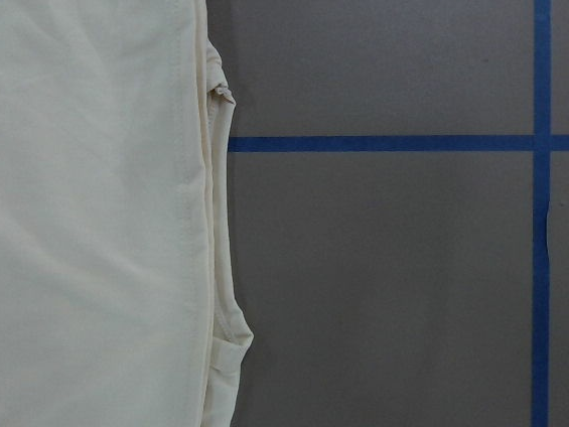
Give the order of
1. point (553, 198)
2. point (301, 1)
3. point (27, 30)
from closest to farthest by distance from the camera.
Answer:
1. point (553, 198)
2. point (301, 1)
3. point (27, 30)

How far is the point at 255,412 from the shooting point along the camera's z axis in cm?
29.8

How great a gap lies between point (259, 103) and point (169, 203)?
3.45 inches

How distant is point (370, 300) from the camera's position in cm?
29.1

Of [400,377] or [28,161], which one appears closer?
[400,377]

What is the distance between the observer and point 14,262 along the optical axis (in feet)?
1.027

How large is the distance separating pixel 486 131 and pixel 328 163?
0.100 meters

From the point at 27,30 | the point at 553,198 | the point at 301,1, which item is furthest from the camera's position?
the point at 27,30

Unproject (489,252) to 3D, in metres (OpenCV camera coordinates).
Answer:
(0.126, 0.024, 0.283)

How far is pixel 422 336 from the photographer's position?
28.6 cm

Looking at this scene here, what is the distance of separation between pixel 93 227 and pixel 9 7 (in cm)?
16.5

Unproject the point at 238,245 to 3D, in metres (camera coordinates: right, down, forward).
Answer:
(-0.030, 0.021, 0.302)

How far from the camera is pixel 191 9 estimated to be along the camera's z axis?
1.007 feet

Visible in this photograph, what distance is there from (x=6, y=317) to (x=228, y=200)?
16.8cm

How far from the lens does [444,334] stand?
0.935 ft

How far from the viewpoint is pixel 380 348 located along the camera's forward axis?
11.39 inches

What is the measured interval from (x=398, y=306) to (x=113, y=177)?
201 mm

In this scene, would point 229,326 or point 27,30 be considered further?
point 27,30

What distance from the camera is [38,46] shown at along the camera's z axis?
32.0cm

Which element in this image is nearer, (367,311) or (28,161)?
(367,311)

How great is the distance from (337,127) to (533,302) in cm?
16.1

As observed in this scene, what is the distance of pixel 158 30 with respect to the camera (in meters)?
0.309

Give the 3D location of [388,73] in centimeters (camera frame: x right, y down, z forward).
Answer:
(6.6, -8.9, 29.4)
